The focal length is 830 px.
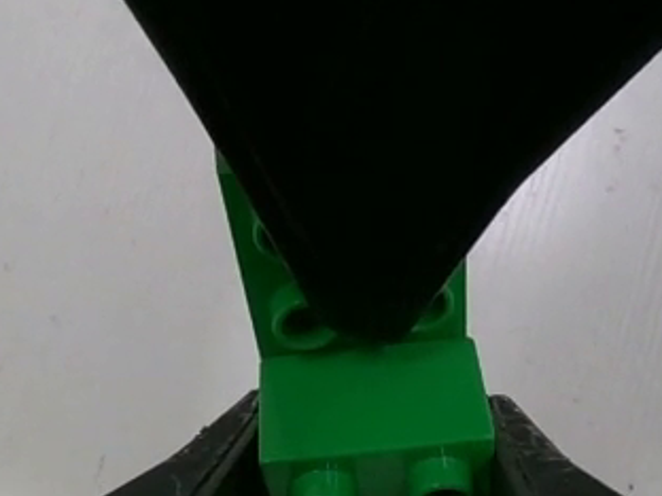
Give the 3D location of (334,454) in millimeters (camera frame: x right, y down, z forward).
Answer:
(0, 27, 107)

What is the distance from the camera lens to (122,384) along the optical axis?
35.5 cm

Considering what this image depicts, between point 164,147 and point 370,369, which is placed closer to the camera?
point 370,369

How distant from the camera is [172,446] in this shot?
1.128 feet

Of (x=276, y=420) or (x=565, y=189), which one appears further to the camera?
(x=565, y=189)

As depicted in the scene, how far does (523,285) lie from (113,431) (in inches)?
7.09

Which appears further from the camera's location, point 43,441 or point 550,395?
point 43,441

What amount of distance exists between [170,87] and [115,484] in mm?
170

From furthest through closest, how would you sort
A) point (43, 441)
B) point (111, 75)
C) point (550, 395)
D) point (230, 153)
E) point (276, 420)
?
point (111, 75) > point (43, 441) > point (550, 395) > point (276, 420) > point (230, 153)

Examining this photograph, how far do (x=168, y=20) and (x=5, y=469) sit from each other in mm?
336

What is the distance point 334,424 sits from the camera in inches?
4.31

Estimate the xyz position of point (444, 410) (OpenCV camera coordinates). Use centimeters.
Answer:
(1.5, 2.2, 10.8)

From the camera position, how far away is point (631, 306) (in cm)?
30.6

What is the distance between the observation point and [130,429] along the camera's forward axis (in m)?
0.350

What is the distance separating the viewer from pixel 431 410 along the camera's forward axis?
0.356ft

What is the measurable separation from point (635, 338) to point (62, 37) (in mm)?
281

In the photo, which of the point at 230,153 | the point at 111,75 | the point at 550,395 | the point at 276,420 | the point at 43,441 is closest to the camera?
the point at 230,153

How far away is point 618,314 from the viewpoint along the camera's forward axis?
307mm

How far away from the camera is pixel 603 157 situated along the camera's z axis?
1.048 feet

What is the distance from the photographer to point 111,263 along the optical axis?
366 mm

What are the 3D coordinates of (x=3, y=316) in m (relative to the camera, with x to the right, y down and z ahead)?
(-0.142, 0.031, 0.375)

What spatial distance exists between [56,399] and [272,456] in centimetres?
27.8

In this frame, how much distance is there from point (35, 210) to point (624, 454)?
270mm
